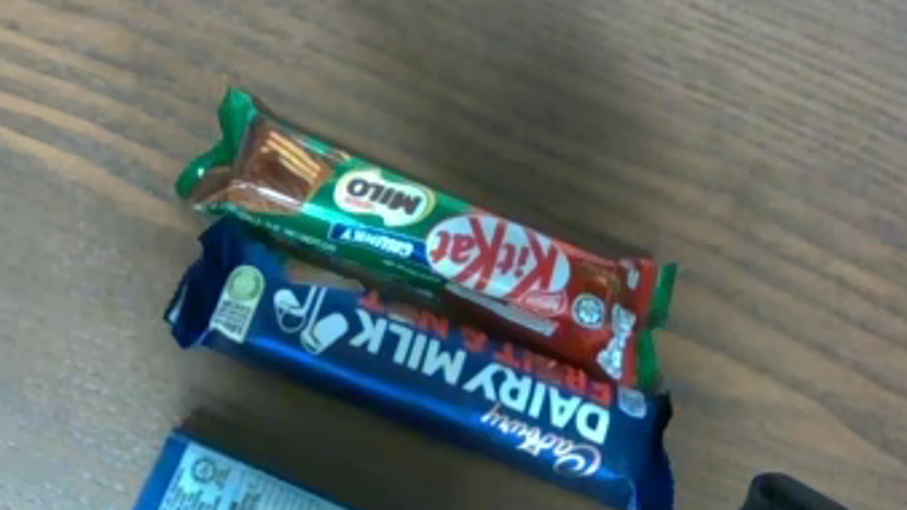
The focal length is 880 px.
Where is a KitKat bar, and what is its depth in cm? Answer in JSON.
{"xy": [572, 301], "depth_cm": 23.7}
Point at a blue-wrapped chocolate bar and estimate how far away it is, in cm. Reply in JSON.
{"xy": [368, 347], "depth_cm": 22.8}
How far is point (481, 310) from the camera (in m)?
0.238
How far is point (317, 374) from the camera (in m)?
0.229
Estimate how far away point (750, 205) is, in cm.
27.7
